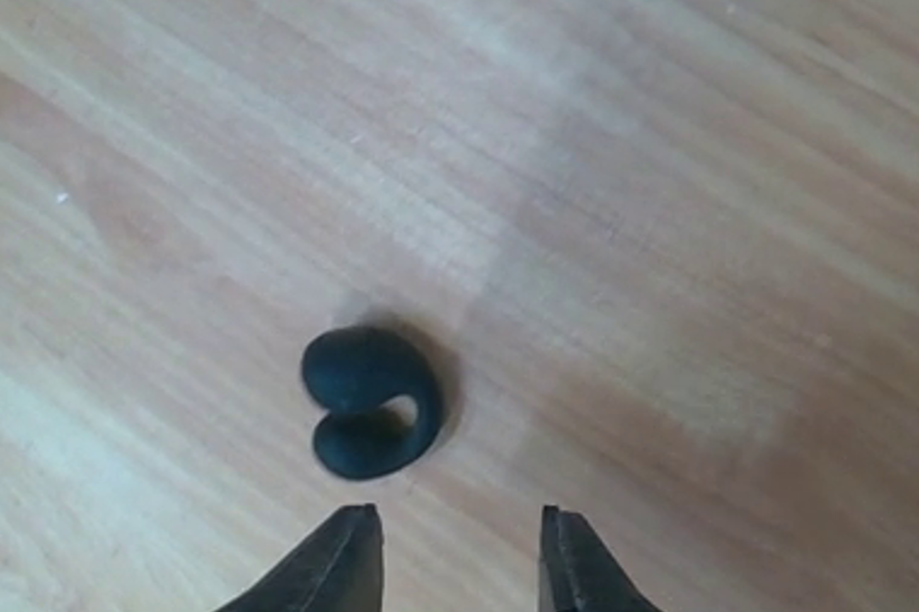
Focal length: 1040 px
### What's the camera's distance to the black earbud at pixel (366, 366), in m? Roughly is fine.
Approximately 0.16 meters

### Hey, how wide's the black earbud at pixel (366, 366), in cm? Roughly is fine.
Approximately 2 centimeters

